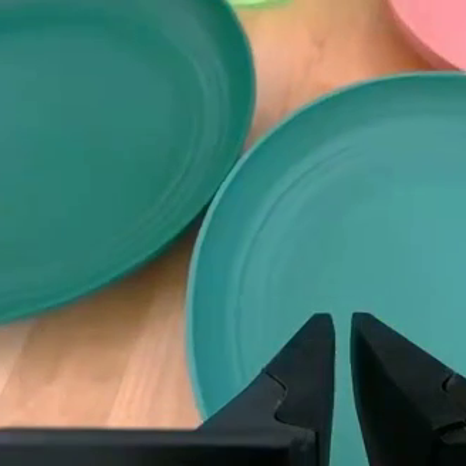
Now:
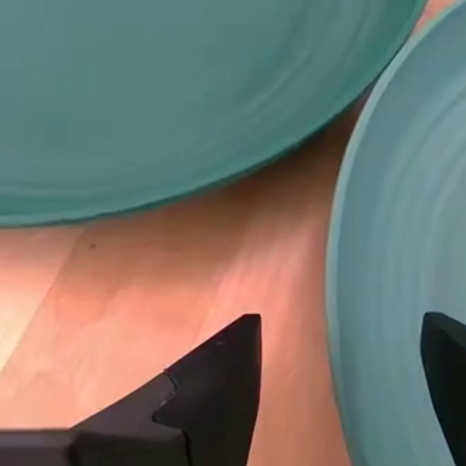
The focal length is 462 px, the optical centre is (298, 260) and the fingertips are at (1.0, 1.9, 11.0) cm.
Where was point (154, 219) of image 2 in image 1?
[84, 305]
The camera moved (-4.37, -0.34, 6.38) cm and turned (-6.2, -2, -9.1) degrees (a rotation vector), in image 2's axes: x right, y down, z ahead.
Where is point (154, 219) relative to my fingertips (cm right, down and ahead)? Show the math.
Match in image 1: (84, 305)
Lens distortion: small
With the camera's turn undone = (84, 305) rotated by (6.2, 2, 9.1) degrees = (103, 222)
Disparity in x = 103 - 154 = -51 px
Pixels from centre = 103 - 298 = -195 px
Depth = (focal length * move right - pixels from centre * move ahead) / disparity = (462 * (-4.37) - (-195) * 6.38) / (-51) = (-2018.94 - (-1244.1)) / (-51) = -774.84 / (-51) = 15.2 cm
Right of the camera = (x - centre x) * depth / focal length = (154 - 298) * 15.2 / 462 = -4.7 cm
Down from the camera = (y - centre y) * depth / focal length = (219 - 260) * 15.2 / 462 = -1.3 cm
Offset = (right, down, depth) - fingertips = (-4.7, -1.3, 15.2) - (1.0, 1.9, 11.0) = (-5.7, -3.2, 4.2) cm
Between the fingers? no
